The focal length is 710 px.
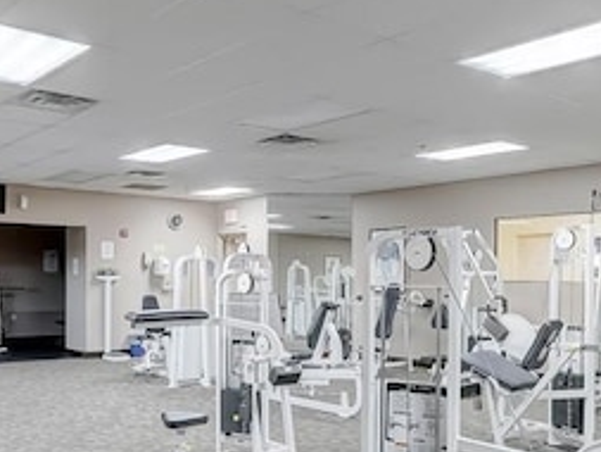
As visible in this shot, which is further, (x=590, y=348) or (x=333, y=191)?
(x=333, y=191)

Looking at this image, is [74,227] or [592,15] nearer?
[592,15]

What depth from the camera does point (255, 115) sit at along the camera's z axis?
18.6 feet

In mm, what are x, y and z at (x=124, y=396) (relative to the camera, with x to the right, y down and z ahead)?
(-1864, 1819, 7364)

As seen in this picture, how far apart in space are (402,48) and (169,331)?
4.87 meters

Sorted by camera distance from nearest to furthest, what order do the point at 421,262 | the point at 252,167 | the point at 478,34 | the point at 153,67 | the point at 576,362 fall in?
the point at 421,262 → the point at 478,34 → the point at 153,67 → the point at 576,362 → the point at 252,167

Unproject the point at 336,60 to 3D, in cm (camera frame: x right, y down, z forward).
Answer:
(21, -95, 424)

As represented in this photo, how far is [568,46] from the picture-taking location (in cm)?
404

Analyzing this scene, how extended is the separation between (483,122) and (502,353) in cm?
190

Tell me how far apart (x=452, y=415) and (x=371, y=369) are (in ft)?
1.28

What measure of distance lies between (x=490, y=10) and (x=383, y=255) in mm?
1831

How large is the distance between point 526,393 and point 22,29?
432 cm

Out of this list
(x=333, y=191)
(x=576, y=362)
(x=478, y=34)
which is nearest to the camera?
(x=478, y=34)

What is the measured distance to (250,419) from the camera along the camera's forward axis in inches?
185

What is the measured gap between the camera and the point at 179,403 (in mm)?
6953

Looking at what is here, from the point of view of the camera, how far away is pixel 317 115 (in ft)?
18.6

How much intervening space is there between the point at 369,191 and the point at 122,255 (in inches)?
155

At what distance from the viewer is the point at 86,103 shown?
17.7 ft

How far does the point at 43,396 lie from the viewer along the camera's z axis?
24.0 feet

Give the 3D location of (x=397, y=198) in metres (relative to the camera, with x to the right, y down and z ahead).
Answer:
(1.41, -0.36, 10.23)

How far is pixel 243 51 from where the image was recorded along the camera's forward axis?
4.10m

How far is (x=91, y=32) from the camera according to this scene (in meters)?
3.80

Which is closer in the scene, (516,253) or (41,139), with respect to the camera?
(41,139)
